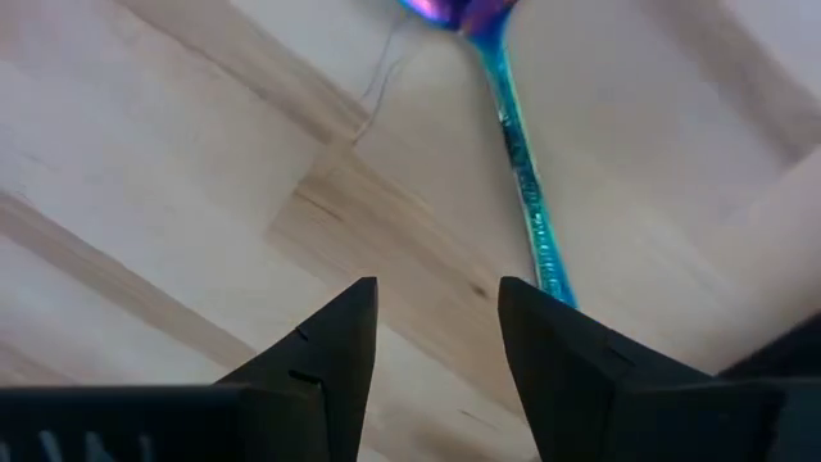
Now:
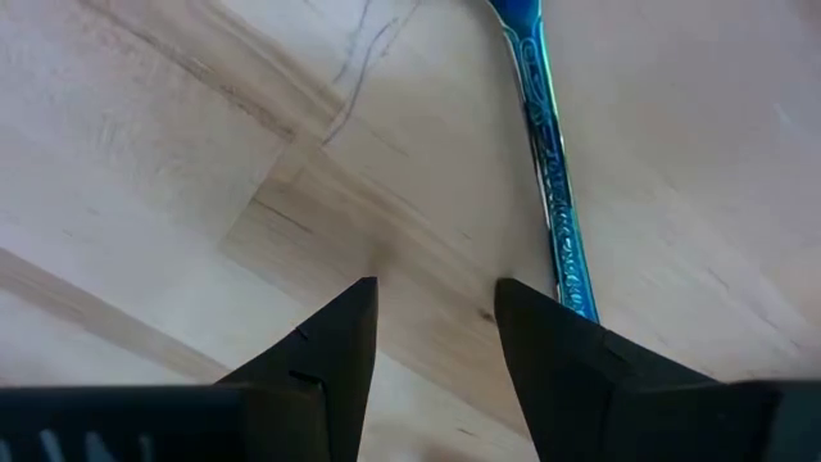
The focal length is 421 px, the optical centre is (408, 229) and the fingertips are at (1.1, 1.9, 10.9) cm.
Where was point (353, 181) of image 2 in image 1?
[374, 175]
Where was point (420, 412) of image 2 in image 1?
[425, 393]
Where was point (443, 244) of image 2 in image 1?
[442, 228]
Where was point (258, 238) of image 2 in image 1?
[297, 225]
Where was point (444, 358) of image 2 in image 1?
[445, 335]
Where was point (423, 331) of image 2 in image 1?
[428, 310]
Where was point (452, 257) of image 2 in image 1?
[451, 240]
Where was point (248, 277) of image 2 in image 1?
[286, 262]
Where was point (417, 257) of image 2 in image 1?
[423, 240]
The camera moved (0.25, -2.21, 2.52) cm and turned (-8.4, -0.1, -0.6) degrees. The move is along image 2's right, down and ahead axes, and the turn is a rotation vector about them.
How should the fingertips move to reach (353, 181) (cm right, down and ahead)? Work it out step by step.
Same point in image 1: (374, 175)
Lens distortion: small
With the camera's turn undone = (374, 175) rotated by (8.4, 0.1, 0.6) degrees = (375, 110)
Parallax in y = 110 - 181 = -71 px
Pixels from centre = 110 - 229 = -119 px
Depth = (focal length * move down - pixels from centre * move ahead) / parallax = (421 * (-2.21) - (-119) * 2.52) / (-71) = (-930.41 - (-299.88)) / (-71) = -630.53 / (-71) = 8.9 cm
Right of the camera = (x - centre x) * depth / focal length = (353 - 408) * 8.9 / 421 = -1.2 cm
Down from the camera = (y - centre y) * depth / focal length = (181 - 229) * 8.9 / 421 = -1.0 cm
Offset = (right, down, depth) - fingertips = (-1.2, -1.0, 8.9) - (1.1, 1.9, 10.9) = (-2.3, -2.9, -2.0) cm
If I closed now, would that point be between the fingertips? no
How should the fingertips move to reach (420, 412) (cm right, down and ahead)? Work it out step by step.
Same point in image 1: (425, 393)
Lens distortion: small
With the camera's turn undone = (425, 393) rotated by (8.4, 0.1, 0.6) degrees = (424, 325)
Parallax in y = 325 - 412 = -87 px
Pixels from centre = 325 - 229 = 96 px
Depth = (focal length * move down - pixels from centre * move ahead) / parallax = (421 * (-2.21) - 96 * 2.52) / (-87) = (-930.41 - 241.92) / (-87) = -1172.33 / (-87) = 13.5 cm
Right of the camera = (x - centre x) * depth / focal length = (420 - 408) * 13.5 / 421 = 0.4 cm
Down from the camera = (y - centre y) * depth / focal length = (412 - 229) * 13.5 / 421 = 5.9 cm
Offset = (right, down, depth) - fingertips = (0.4, 5.9, 13.5) - (1.1, 1.9, 10.9) = (-0.7, 4.0, 2.6) cm
If I closed now, would that point be between the fingertips? no
